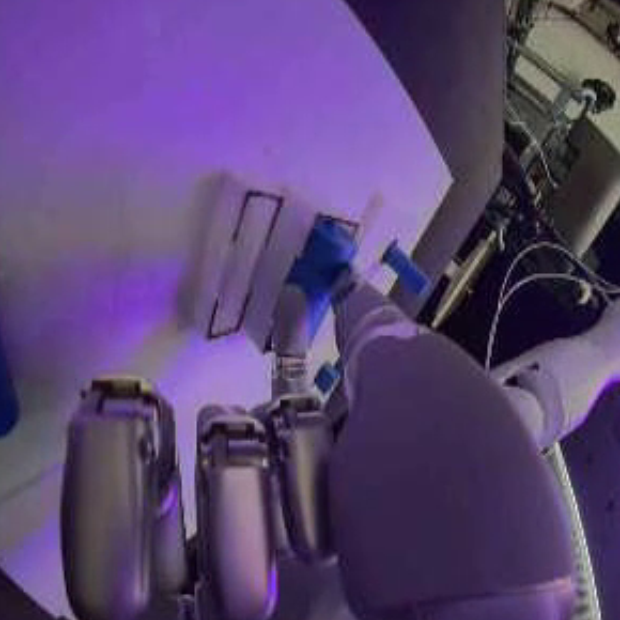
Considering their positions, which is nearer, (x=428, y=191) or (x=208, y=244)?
(x=208, y=244)

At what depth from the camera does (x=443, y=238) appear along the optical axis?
0.420m

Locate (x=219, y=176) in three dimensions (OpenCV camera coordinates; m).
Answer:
(-0.032, -0.038, 0.096)

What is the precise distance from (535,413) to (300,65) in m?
0.366

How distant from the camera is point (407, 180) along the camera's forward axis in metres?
0.205

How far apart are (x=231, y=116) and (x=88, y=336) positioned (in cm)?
7.5

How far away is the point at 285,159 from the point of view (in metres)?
0.114

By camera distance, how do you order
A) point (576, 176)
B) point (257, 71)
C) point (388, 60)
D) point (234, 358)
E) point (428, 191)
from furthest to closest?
point (576, 176), point (428, 191), point (234, 358), point (388, 60), point (257, 71)

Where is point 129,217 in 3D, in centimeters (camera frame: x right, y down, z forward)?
(-5.5, -2.4, 7.9)

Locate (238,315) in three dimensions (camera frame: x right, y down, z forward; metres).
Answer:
(-0.032, 0.001, 0.127)

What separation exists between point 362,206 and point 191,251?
11.1cm

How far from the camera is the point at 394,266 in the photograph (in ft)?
0.766

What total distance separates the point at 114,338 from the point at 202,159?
0.059m

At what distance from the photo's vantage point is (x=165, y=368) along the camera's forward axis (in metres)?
0.124

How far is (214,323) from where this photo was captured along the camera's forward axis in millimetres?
119

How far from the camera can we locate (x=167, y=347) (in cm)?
11.9

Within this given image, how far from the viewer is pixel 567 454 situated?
1940mm

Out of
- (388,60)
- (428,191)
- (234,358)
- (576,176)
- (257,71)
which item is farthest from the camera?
(576,176)

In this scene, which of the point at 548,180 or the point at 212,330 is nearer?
the point at 212,330

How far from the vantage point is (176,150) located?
8.0cm

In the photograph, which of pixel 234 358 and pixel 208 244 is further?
pixel 234 358

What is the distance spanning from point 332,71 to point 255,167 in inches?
1.72

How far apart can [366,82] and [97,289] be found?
0.414 feet
